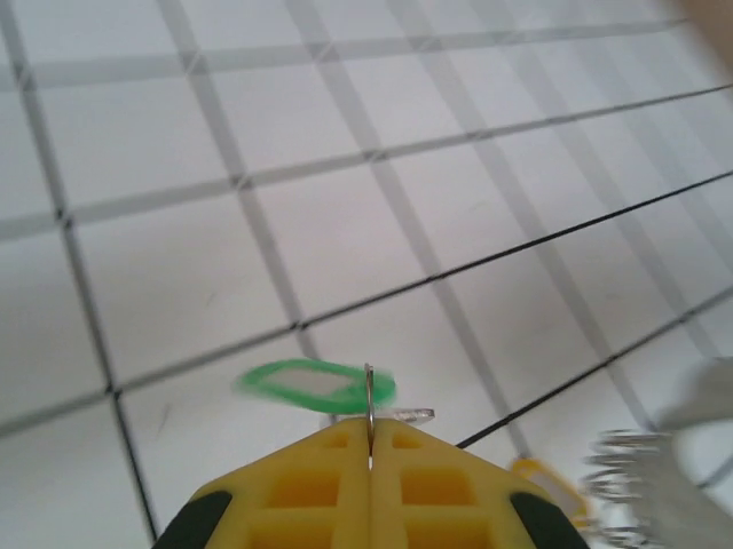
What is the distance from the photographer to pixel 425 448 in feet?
0.253

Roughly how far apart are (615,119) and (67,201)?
1.539 ft

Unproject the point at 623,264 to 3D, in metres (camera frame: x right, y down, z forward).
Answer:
(0.211, -0.010, 0.366)

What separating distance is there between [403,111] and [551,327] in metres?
0.199

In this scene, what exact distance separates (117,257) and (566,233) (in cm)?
32.2

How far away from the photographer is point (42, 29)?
0.287 metres

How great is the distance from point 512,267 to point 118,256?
0.841 feet

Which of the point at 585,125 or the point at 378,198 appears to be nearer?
the point at 378,198

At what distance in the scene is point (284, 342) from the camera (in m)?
0.257

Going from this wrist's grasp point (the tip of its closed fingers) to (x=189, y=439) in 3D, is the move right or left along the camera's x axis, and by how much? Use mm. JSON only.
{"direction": "left", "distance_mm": 88}

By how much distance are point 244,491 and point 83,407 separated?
0.194 m

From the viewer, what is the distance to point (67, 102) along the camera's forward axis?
0.896 feet

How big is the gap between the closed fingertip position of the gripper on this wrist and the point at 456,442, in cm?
19.0

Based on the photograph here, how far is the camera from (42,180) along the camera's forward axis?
0.251 metres

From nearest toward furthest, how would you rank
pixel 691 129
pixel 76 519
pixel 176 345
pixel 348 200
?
pixel 76 519, pixel 176 345, pixel 348 200, pixel 691 129

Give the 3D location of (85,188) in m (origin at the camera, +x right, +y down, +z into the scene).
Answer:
(-0.159, -0.051, 0.256)

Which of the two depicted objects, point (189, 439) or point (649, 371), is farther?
point (649, 371)

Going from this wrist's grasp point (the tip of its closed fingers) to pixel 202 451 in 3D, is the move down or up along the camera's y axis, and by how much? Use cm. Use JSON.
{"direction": "down", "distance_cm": 5.2}

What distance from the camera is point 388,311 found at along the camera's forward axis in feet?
0.935

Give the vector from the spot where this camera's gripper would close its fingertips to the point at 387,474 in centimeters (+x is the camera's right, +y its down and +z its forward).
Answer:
(0.2, -0.4, -2.5)

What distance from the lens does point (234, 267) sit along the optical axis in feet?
0.872

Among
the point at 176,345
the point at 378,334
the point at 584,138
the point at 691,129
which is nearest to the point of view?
the point at 176,345

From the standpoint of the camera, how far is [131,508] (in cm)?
20.6

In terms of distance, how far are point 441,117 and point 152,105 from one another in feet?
0.704

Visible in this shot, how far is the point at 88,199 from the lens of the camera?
0.254m

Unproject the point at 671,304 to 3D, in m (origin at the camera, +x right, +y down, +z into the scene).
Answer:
(0.250, 0.023, 0.365)

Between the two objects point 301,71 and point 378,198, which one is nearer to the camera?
point 378,198
